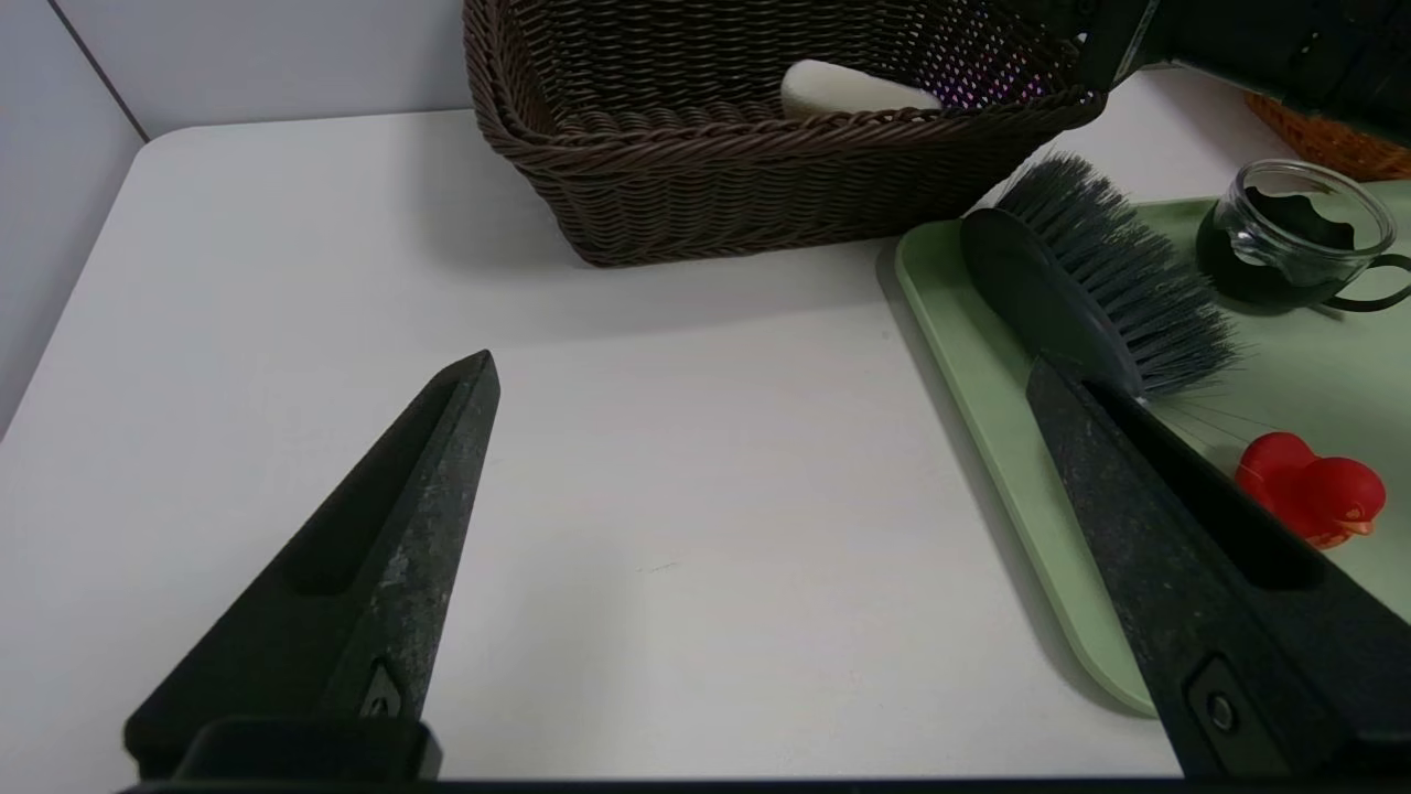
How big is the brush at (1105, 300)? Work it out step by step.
Real size ~ 13.2 cm
Opposite edges: (1009, 188), (1182, 389)
Apparent size = sqrt((1182 - 1009)**2 + (389 - 188)**2) = 265 px
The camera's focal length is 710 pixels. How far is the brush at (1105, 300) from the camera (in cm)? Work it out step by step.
Distance = focal length * real size / apparent size = 710 * 13.2 / 265 = 35.4 cm
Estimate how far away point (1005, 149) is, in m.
0.342
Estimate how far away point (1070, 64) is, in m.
0.352
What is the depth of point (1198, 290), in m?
0.330
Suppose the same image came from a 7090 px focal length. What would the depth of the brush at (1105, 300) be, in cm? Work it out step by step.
Distance = focal length * real size / apparent size = 7090 * 13.2 / 265 = 353.2 cm
